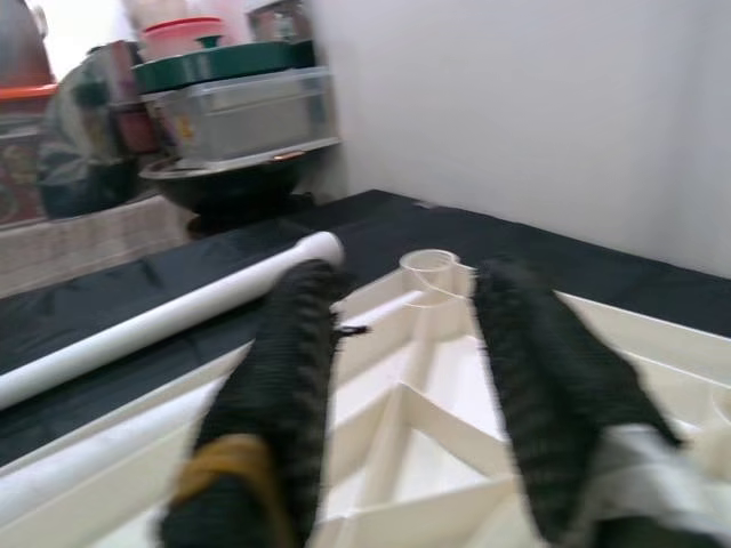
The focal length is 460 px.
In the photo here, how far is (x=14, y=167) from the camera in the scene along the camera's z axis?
1011 mm

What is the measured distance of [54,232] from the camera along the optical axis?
1039 mm

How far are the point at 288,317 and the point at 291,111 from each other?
0.932 m

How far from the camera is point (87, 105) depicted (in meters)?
1.055

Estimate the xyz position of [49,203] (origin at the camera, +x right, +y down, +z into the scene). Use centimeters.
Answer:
(-73.3, -15.3, 105.3)

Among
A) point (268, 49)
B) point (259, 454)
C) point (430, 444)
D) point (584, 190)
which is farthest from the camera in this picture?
point (268, 49)

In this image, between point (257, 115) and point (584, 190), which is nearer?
point (584, 190)

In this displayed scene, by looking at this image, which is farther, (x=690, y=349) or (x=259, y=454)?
(x=690, y=349)

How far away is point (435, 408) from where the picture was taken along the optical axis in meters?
0.289

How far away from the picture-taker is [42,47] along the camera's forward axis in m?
1.038

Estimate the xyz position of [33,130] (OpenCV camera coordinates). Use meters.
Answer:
(-0.744, -0.310, 1.017)

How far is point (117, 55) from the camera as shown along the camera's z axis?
42.30 inches

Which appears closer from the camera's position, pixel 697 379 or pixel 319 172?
pixel 697 379

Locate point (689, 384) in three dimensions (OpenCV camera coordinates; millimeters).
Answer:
(200, 71, 287)

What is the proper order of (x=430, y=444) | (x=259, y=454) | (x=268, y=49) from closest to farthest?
(x=259, y=454) → (x=430, y=444) → (x=268, y=49)

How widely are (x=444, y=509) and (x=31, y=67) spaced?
1277mm

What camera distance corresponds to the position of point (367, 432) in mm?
282

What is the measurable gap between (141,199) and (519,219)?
92.4 cm

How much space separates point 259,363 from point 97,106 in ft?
4.060

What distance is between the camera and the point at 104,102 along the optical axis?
1.076 m

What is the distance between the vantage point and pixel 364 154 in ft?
3.173

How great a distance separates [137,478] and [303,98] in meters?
0.822

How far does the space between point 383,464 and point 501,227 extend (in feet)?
1.424
